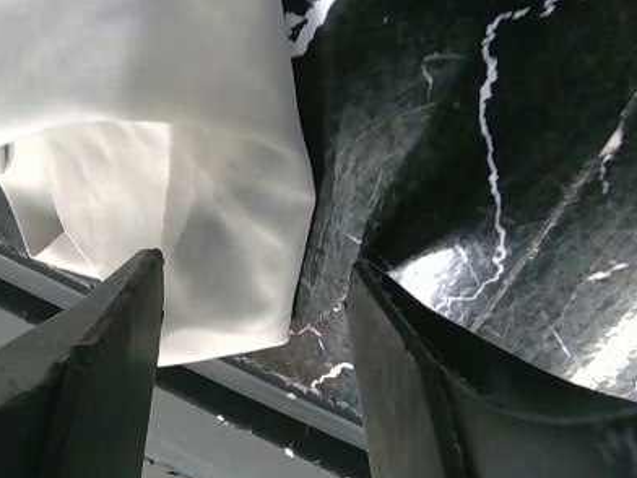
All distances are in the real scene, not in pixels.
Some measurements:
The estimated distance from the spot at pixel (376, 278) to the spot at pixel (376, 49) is 4.4 centimetres.
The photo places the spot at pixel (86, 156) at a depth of 15.1 centimetres.
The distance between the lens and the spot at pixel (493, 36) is 10.2 centimetres.
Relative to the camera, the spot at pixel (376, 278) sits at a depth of 12.7 centimetres.
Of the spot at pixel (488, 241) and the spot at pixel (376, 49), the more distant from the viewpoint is the spot at pixel (488, 241).
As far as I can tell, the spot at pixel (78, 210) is 16.2 centimetres from the camera.
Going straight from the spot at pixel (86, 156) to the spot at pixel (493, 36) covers 9.9 centimetres.
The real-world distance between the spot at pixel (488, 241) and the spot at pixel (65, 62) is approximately 9.3 centimetres.
